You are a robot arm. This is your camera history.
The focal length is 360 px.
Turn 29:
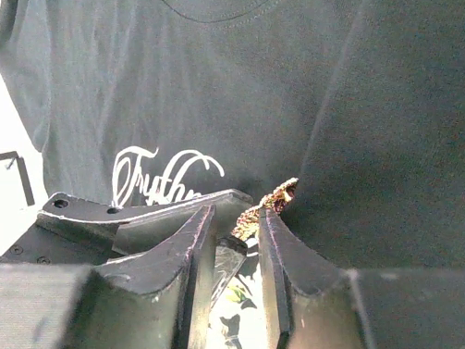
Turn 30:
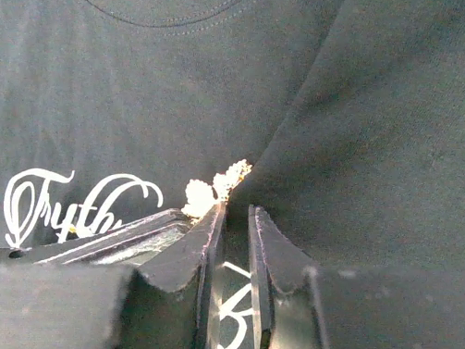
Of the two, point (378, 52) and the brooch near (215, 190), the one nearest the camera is point (378, 52).
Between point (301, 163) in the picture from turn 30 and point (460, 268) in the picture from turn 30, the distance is 6.7 cm.
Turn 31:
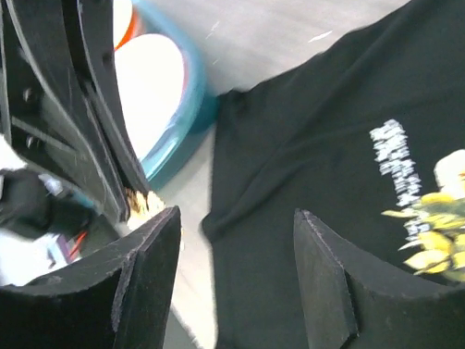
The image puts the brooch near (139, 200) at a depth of 19.4 cm.
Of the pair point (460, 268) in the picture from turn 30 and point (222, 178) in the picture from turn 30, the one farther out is point (222, 178) in the picture from turn 30.
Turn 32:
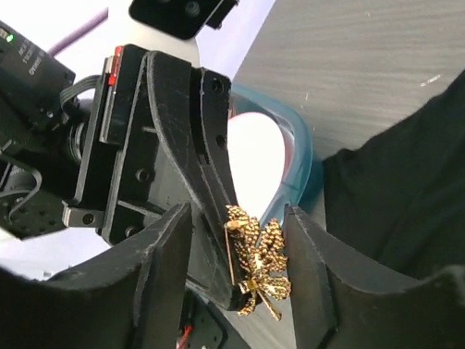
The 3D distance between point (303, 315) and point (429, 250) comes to 26.4 cm.
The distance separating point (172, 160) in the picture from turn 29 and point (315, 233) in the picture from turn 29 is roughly 11.4 cm.
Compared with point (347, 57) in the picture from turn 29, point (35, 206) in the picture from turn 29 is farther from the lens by 36.3 cm.
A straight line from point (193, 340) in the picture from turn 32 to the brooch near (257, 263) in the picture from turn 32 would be 42.9 cm long.
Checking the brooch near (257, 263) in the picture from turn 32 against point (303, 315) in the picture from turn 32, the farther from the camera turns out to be the brooch near (257, 263) in the picture from turn 32.
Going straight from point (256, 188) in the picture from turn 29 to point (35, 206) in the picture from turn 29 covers 42.5 cm.
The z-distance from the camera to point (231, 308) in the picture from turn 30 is 17.1 cm.
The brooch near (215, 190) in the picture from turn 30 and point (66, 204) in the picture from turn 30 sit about 10.4 cm from each other.
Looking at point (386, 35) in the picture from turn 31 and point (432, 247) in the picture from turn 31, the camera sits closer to point (432, 247) in the picture from turn 31.
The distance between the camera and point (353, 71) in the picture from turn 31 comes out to 37.6 cm.
